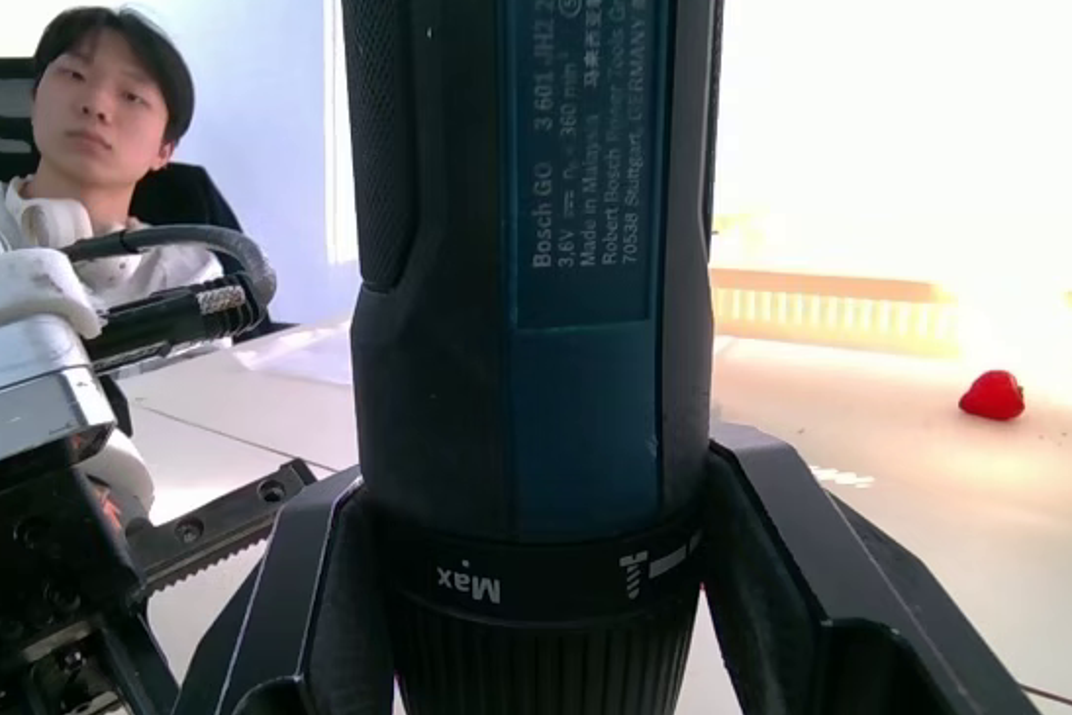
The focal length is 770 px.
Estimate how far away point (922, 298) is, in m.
0.45
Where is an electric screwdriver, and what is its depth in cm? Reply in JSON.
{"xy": [532, 108], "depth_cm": 6.1}
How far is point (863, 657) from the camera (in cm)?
6.0
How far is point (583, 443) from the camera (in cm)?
7.0
